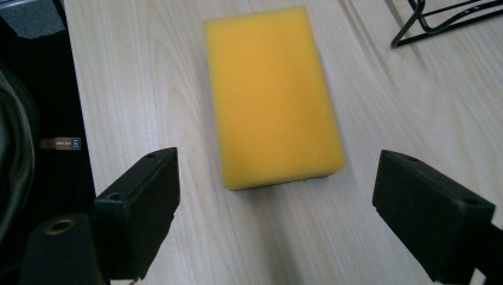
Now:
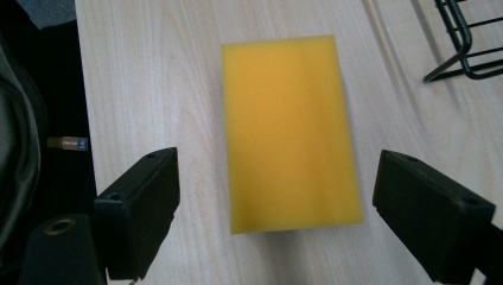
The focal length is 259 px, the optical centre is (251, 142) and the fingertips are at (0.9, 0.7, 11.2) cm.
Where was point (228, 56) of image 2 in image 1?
[210, 31]
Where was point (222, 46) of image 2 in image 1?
[203, 22]
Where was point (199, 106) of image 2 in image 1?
[187, 84]
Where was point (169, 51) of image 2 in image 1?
[155, 38]
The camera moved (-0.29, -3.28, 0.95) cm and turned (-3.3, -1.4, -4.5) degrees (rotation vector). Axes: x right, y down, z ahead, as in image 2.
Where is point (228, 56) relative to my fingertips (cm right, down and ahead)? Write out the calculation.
In image 1: (210, 31)
Lens distortion: small
Without the rotation = (210, 31) rotated by (3.3, 1.4, 4.5) degrees = (225, 11)
Disparity in y = 11 − 56 = -45 px
Pixels from centre = 11 − 142 = -131 px
Depth = (focal length × move down − pixels from centre × move ahead) / disparity = (259 × (-3.28) − (-131) × 0.95) / (-45) = (-849.52 − (-124.45)) / (-45) = -725.07 / (-45) = 16.1 cm
Right of the camera = (x − centre x) × depth / focal length = (228 − 251) × 16.1 / 259 = -1.4 cm
Down from the camera = (y − centre y) × depth / focal length = (56 − 142) × 16.1 / 259 = -5.3 cm
Offset = (right, down, depth) − fingertips = (-1.4, -5.3, 16.1) − (0.9, 0.7, 11.2) = (-2.3, -6.0, 4.9) cm
Would closing now pinch that exact spot? no
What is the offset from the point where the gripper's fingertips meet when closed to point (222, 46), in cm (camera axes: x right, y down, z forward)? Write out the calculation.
In image 1: (203, 22)
Lens distortion: small
Without the rotation = (203, 22) rotated by (3.3, 1.4, 4.5) degrees = (219, 1)
Disparity in y = 1 − 46 = -45 px
Pixels from centre = 1 − 142 = -141 px
Depth = (focal length × move down − pixels from centre × move ahead) / disparity = (259 × (-3.28) − (-141) × 0.95) / (-45) = (-849.52 − (-133.95)) / (-45) = -715.57 / (-45) = 15.9 cm
Right of the camera = (x − centre x) × depth / focal length = (222 − 251) × 15.9 / 259 = -1.8 cm
Down from the camera = (y − centre y) × depth / focal length = (46 − 142) × 15.9 / 259 = -5.9 cm
Offset = (right, down, depth) − fingertips = (-1.8, -5.9, 15.9) − (0.9, 0.7, 11.2) = (-2.7, -6.6, 4.7) cm
Would closing now pinch that exact spot? no
